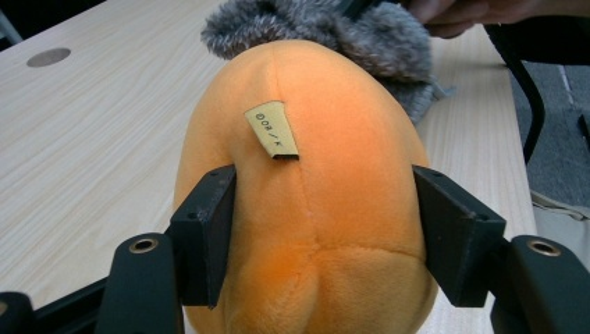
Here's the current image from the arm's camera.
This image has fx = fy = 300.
What's the depth of the small tan tag near column 273, row 130 in this frame? -> About 8.1 centimeters from the camera.
The surface at column 152, row 98 — depth? -> Close to 29.6 centimeters.
How far back from the lens is the surface at column 274, row 114? -> Roughly 8.3 centimeters from the viewpoint.
From this vantage point, how far off is the surface at column 589, row 167? -> Depth: 103.2 centimeters.
